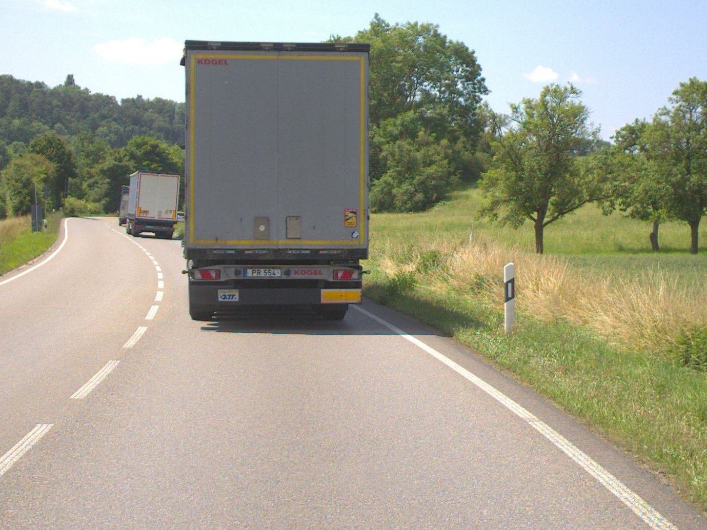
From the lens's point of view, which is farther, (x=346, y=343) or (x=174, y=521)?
(x=346, y=343)

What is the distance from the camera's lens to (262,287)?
80.2 ft

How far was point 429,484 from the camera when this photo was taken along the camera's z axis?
1022 centimetres

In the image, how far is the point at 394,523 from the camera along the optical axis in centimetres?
893

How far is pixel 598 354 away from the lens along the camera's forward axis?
18254 millimetres

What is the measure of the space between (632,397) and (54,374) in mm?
5881

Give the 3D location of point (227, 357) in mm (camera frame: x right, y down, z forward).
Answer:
(-1398, 1021, 19589)

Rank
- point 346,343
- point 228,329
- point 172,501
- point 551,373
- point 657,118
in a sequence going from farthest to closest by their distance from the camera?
point 657,118
point 228,329
point 346,343
point 551,373
point 172,501

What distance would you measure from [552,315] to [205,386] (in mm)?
9016

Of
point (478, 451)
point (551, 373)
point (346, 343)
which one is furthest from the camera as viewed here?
point (346, 343)

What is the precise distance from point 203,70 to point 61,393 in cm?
850

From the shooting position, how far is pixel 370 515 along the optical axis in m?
9.19

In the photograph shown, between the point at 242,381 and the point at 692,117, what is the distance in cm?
4655

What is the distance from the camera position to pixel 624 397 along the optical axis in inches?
575

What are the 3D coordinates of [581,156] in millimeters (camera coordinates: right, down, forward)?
(7944, -3758, 61162)

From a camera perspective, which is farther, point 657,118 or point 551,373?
point 657,118

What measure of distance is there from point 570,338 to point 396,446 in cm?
874

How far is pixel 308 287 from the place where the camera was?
25.0 m

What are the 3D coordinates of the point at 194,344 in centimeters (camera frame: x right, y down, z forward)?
(-194, 96, 2141)

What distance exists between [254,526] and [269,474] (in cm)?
178

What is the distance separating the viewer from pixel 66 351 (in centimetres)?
2026

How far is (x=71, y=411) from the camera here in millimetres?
14054

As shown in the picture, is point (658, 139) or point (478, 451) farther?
point (658, 139)
